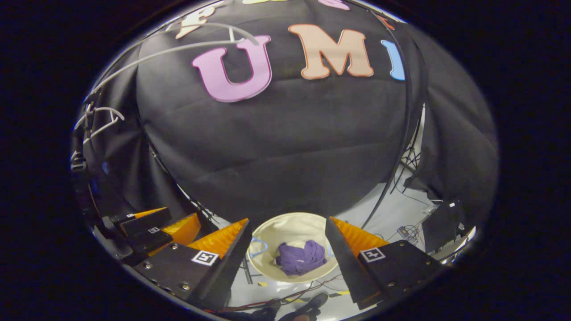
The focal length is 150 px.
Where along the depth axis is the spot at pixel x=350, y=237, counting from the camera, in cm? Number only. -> 9.6
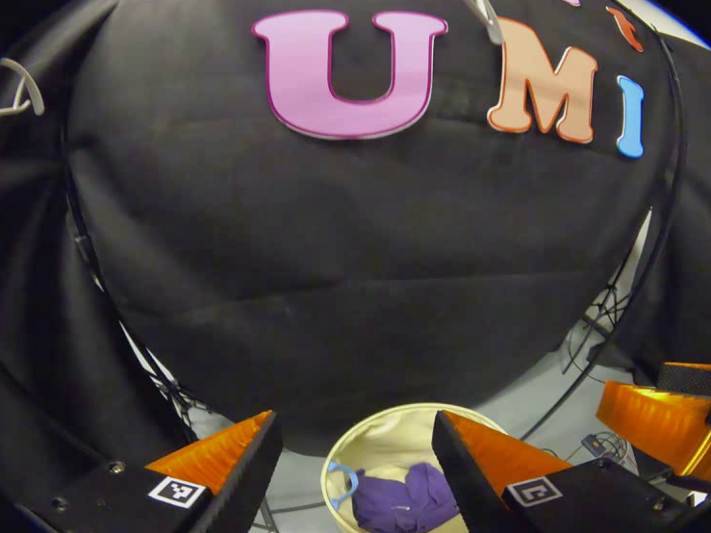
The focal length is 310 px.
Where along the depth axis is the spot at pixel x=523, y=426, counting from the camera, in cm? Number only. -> 85.6
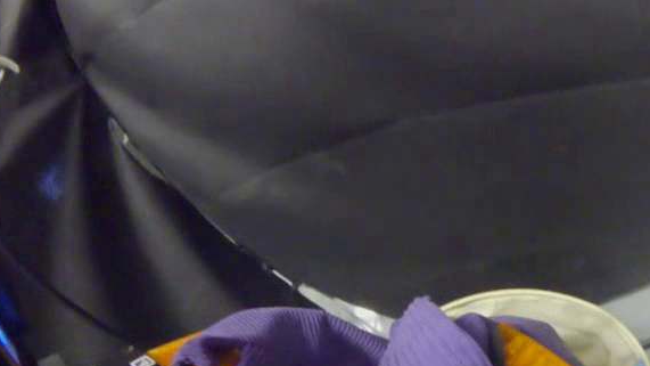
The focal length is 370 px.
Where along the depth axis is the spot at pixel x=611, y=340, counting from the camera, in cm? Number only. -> 31.0
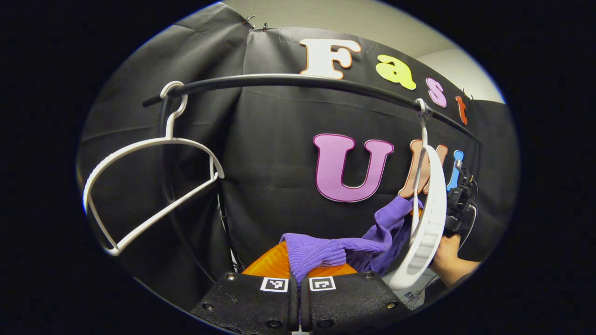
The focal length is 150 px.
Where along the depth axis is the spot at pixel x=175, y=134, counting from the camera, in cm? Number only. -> 26.4
